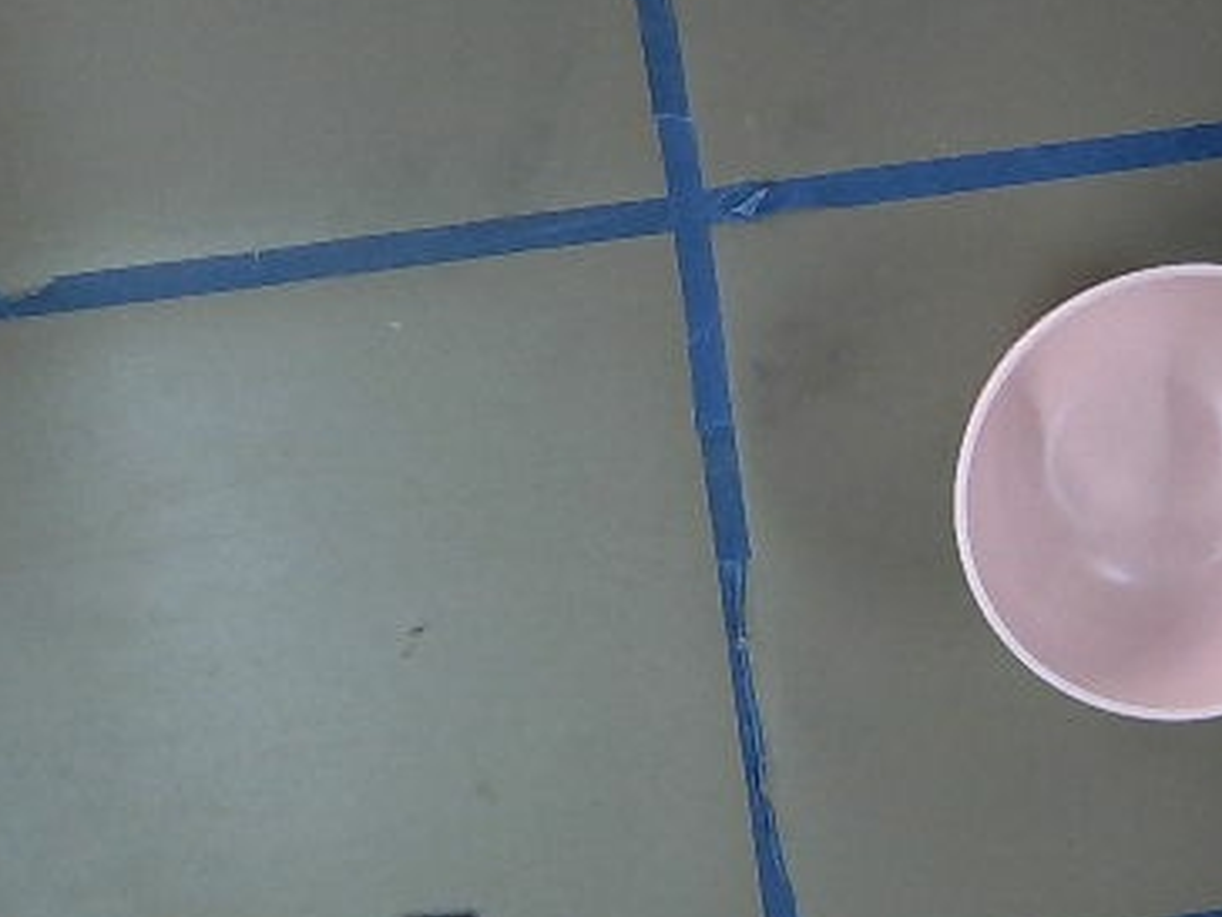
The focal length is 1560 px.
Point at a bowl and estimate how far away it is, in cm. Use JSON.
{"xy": [1186, 451], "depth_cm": 44.7}
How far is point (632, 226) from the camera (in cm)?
42.9
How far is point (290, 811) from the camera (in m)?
0.454
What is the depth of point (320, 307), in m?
0.428
